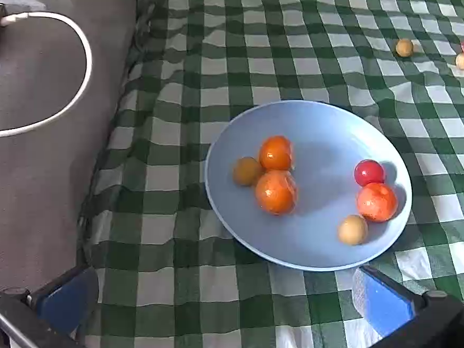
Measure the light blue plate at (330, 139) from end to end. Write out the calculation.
Physical span ≈ 19.1 cm
Endpoints: (208, 152), (407, 219)
Apparent span = √((407 − 208)² + (219 − 152)²) = 210 px
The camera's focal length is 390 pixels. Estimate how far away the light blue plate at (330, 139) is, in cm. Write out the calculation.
Distance = focal length × physical span ÷ apparent span = 390 × 19.1 ÷ 210 = 35.5 cm
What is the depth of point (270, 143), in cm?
35.5
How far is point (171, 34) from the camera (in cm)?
51.4
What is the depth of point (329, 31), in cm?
52.1
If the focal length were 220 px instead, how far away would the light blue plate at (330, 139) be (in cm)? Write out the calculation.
Distance = focal length × physical span ÷ apparent span = 220 × 19.1 ÷ 210 = 20.0 cm
